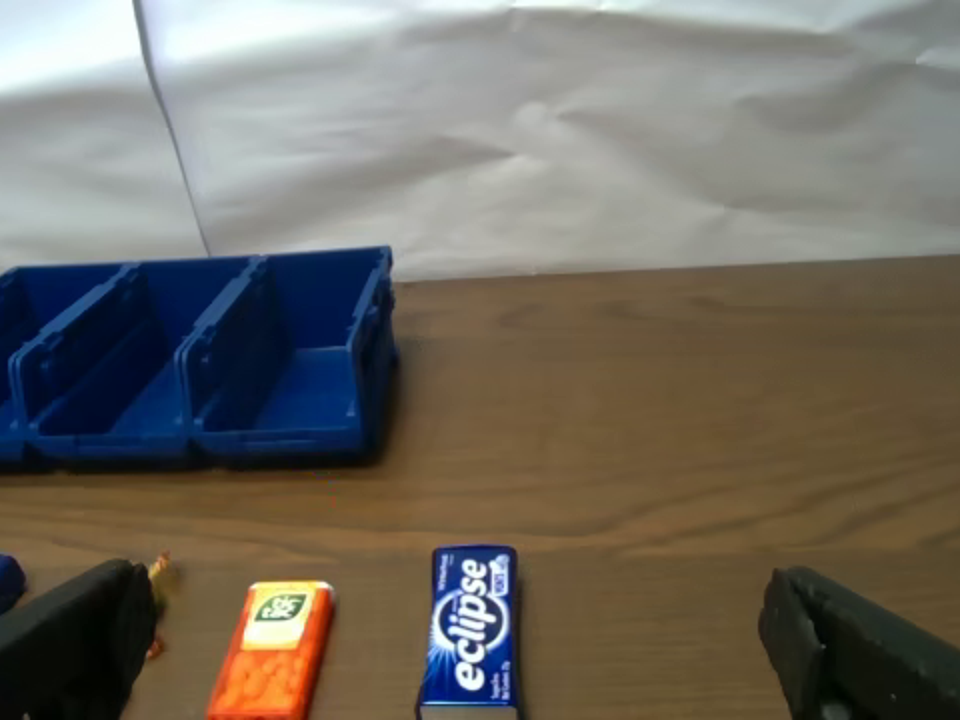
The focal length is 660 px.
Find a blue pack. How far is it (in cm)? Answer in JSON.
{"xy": [471, 673], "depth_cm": 23.8}
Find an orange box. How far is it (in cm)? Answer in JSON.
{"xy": [265, 681], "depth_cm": 25.6}
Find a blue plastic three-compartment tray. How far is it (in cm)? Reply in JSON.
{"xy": [221, 357], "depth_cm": 39.3}
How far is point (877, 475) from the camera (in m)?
0.355
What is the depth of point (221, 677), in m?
0.261
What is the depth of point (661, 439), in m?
0.396
